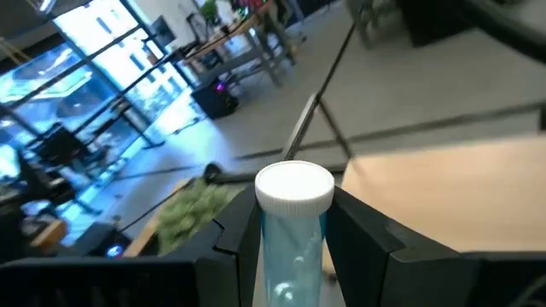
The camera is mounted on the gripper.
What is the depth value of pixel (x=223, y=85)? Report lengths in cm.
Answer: 361.0 cm
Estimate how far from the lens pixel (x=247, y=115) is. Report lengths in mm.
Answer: 3386 mm
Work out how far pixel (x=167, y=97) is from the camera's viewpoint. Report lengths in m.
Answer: 4.696 m
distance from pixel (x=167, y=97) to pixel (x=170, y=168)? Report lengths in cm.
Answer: 174.4 cm
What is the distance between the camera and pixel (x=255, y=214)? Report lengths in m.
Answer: 0.084 m
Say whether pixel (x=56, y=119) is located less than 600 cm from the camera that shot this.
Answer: Yes
